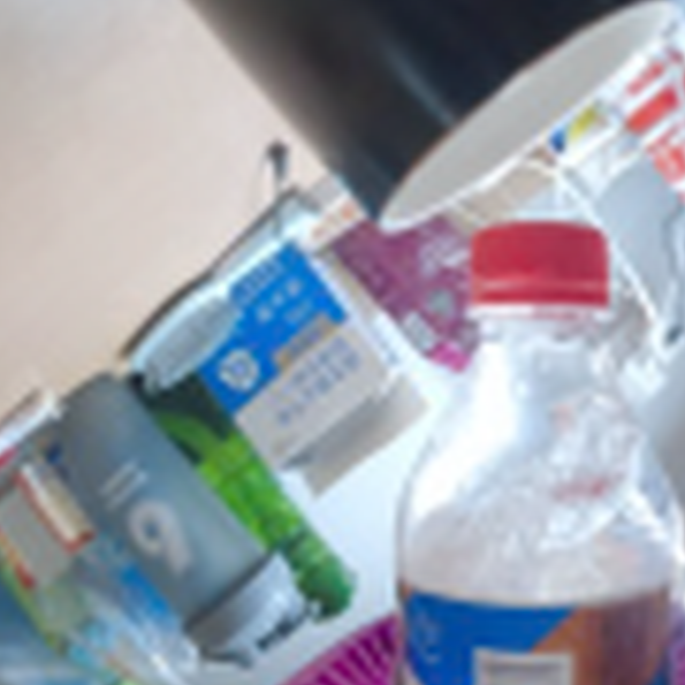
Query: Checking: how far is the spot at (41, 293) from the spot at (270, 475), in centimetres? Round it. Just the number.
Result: 30
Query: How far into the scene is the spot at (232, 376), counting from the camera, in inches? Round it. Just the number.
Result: 20
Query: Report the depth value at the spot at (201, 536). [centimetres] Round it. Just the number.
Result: 44
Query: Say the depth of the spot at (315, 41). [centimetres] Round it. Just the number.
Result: 12
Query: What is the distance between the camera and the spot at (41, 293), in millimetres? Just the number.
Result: 290
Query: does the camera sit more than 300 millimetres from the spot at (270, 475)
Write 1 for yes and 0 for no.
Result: 1
